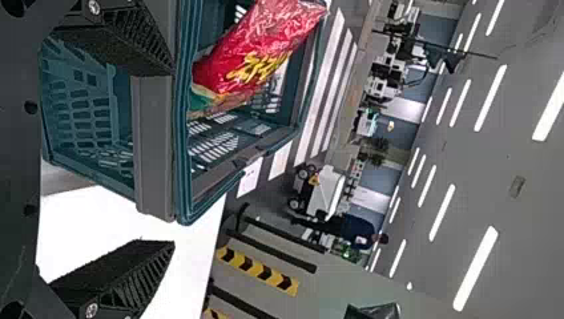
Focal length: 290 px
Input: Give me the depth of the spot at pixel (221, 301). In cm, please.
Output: 269.4 cm
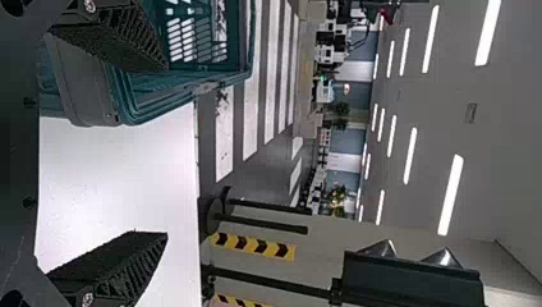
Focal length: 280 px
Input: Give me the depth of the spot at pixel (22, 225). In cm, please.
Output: 11.4 cm
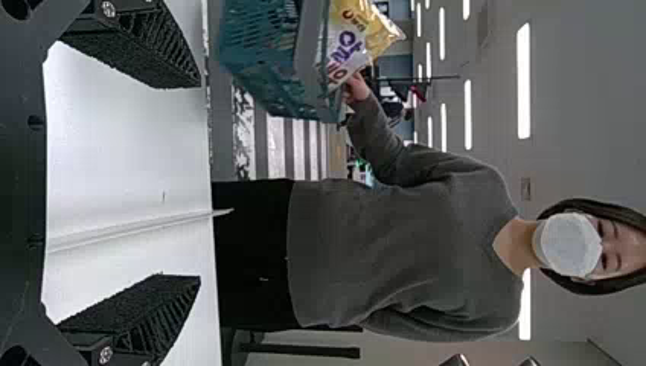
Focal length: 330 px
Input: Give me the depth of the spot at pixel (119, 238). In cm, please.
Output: 39.6 cm
